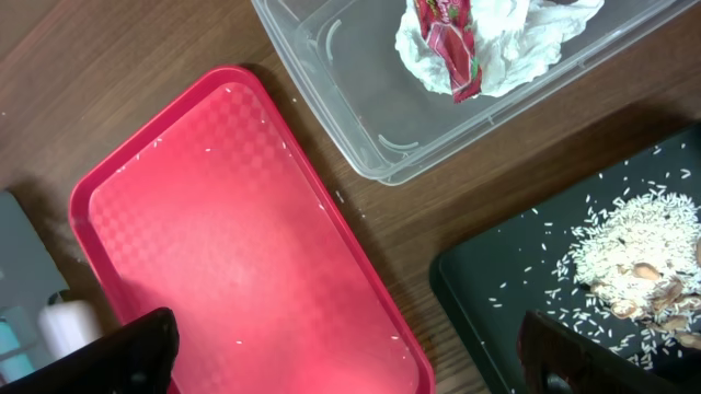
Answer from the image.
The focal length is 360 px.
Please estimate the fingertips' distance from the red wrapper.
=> The separation between the fingertips and the red wrapper measures 0.272 m.
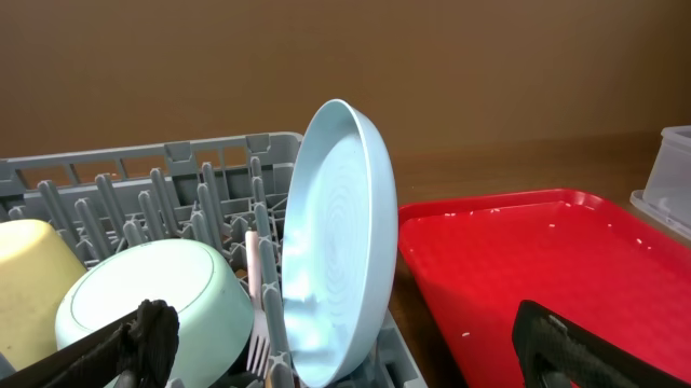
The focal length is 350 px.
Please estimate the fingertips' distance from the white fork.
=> The separation between the fingertips and the white fork measures 0.166 m.
